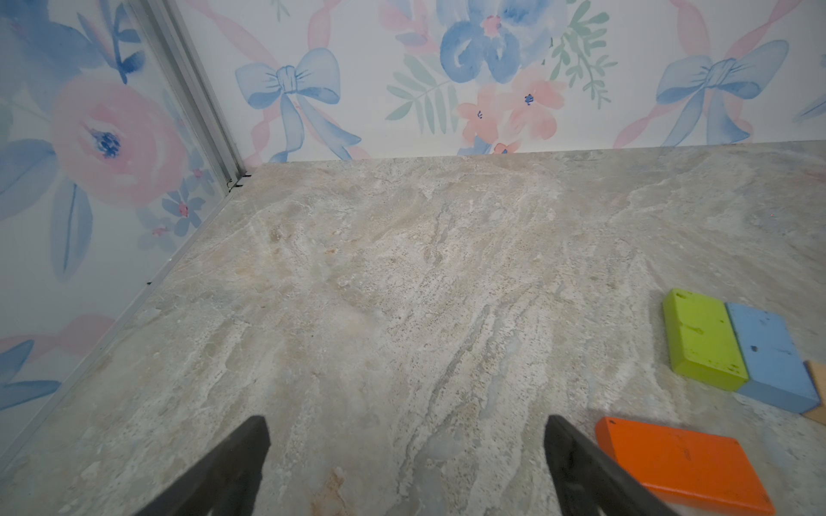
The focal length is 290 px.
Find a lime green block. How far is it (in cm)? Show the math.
Position in the image: (707, 359)
Edge pixels: (669, 351), (732, 330)
Size in pixels = √((732 - 669)² + (351 - 330)²) = 66 px
Actual size ≈ 4.1 cm
Distance from the camera = focal length × actual size / size in pixels = 290 × 4.1 / 66 = 18.0 cm
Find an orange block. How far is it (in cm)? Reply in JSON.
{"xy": [695, 468], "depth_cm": 13.8}
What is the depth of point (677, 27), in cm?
34.6
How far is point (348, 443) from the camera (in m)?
0.166
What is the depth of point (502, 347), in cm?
20.1
